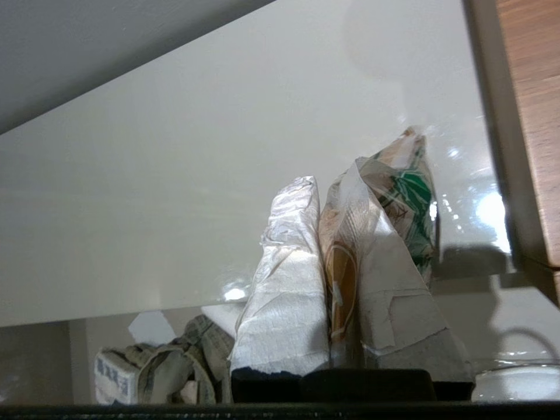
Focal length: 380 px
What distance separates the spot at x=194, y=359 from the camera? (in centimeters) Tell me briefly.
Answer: Looking through the camera, the spot at x=194, y=359 is about 61.8 cm away.
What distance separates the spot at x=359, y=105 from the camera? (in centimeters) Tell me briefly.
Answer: Looking through the camera, the spot at x=359, y=105 is about 37.4 cm away.
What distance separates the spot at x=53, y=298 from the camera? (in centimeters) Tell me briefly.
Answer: Looking through the camera, the spot at x=53, y=298 is about 58.6 cm away.
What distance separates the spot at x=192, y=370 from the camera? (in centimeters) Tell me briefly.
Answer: Looking through the camera, the spot at x=192, y=370 is about 63.0 cm away.
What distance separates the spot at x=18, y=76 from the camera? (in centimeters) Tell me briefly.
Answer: Looking through the camera, the spot at x=18, y=76 is about 56.7 cm away.
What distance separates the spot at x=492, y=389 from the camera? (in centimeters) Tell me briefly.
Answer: Looking through the camera, the spot at x=492, y=389 is about 45.5 cm away.
